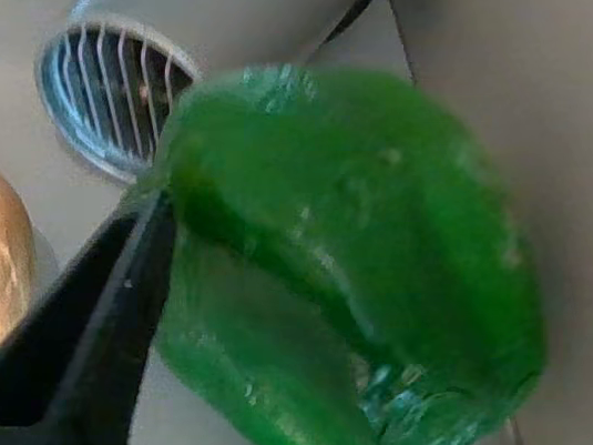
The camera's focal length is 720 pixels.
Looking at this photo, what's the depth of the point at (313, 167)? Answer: 13.8 centimeters
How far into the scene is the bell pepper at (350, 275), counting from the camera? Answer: 13.1 centimeters
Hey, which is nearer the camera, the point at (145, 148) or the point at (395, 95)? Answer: The point at (395, 95)
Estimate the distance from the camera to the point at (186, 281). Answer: 15.2 centimeters
